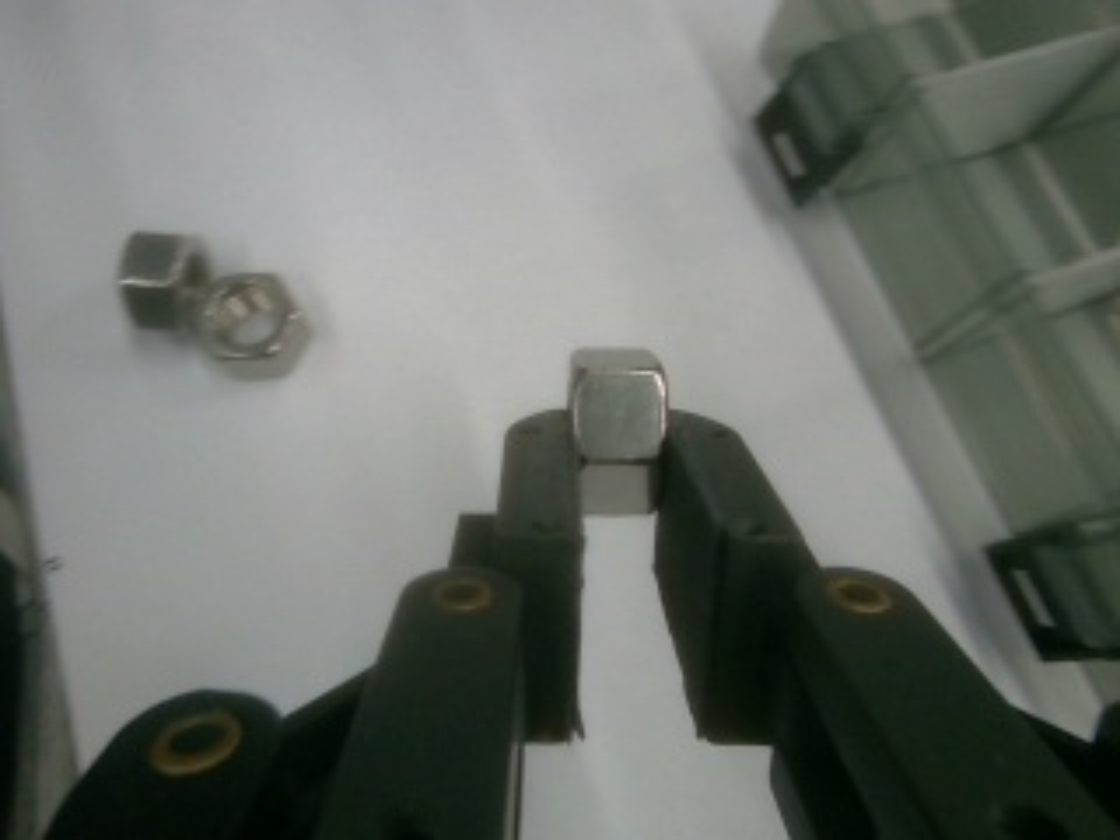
[request] how wide would u say the shiny hexagonal nut near (250, 316) is
Answer in a sentence.
[reply] The real width of the shiny hexagonal nut near (250, 316) is roughly 0.022 m.
[request] From this vantage point, how far off is the large nut near (621, 393)? Answer in a sentence.
[reply] In camera coordinates, the large nut near (621, 393) has a depth of 0.094 m.
[request] camera to the shiny hexagonal nut near (250, 316) distance pls
Answer in a sentence.
[reply] Along the camera's viewing axis, the shiny hexagonal nut near (250, 316) is 0.172 m out.
[request] Any idea how far the shiny hexagonal nut near (250, 316) is from the large nut near (621, 393)? Answer in a sentence.
[reply] Measured point to point, the shiny hexagonal nut near (250, 316) and the large nut near (621, 393) are 0.111 m apart.
